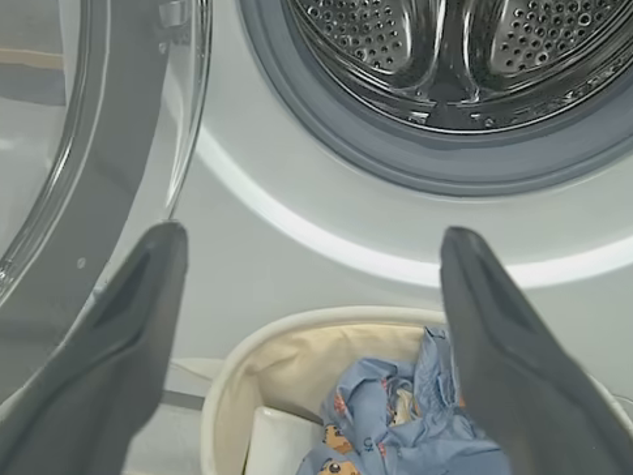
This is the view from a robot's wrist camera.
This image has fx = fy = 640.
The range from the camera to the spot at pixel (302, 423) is five hundred fifty-four millimetres.
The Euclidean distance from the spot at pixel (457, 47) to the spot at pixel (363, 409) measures five hundred one millimetres.
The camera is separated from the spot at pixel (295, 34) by four hundred forty-four millimetres.
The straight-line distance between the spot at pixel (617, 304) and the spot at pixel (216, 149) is three hundred forty-five millimetres.
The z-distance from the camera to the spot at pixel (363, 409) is five hundred six millimetres.
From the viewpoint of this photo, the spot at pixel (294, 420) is five hundred fifty-four millimetres away.
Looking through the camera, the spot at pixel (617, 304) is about five hundred fourteen millimetres away.
